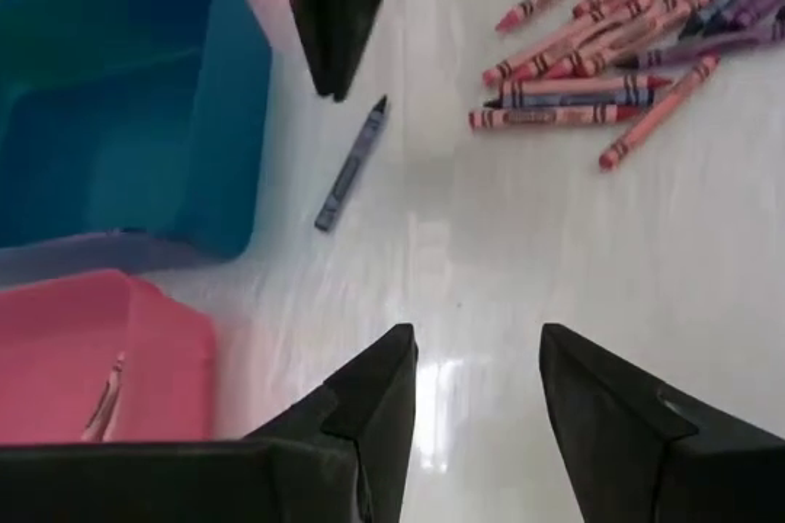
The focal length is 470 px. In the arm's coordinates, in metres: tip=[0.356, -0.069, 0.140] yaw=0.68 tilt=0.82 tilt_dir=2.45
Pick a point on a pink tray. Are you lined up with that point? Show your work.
Pink tray: pixel (67, 362)
Where the gripper would land, going straight down: (516, 425)
Offset right in the image ≈ -0.274 m
Offset up in the image ≈ 0.043 m
Image right, in the arm's axes = (cos(yaw), sin(yaw)) = (cos(0.68), sin(0.68)) = (0.778, 0.629)
Image up, in the arm's axes = (-sin(yaw), cos(yaw)) = (-0.629, 0.778)
Move = offset right × image right + offset up × image up = -0.274 × (0.778, 0.629) + 0.043 × (-0.629, 0.778) = (-0.240, -0.139) m
Target = tip + move = (0.356, -0.069) + (-0.240, -0.139) = (0.116, -0.208) m
Distance to move = √((-0.240)² + (-0.139)²) = 0.277 m
Lined up (within 0.02 m)? 0.277 ≥ 0.02, so no
